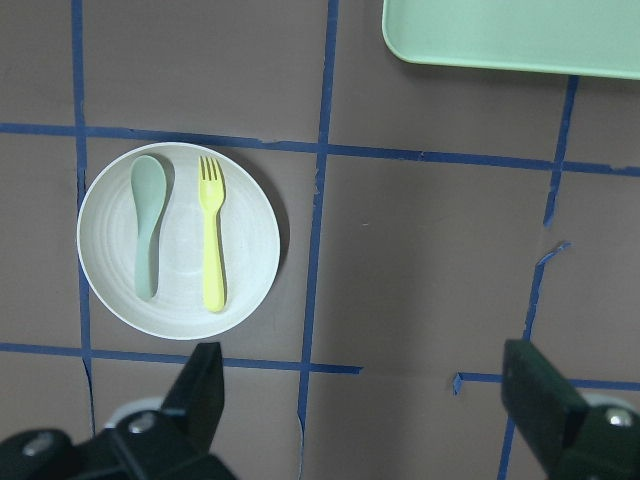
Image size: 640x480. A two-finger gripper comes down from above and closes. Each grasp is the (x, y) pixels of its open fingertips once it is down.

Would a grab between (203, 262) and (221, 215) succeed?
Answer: No

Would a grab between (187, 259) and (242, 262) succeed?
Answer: Yes

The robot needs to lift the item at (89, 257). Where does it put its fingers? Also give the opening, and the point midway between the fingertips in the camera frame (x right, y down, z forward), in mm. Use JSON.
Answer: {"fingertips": [[128, 236], [172, 233]], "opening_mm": 46, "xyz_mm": [-182, -4, 478]}

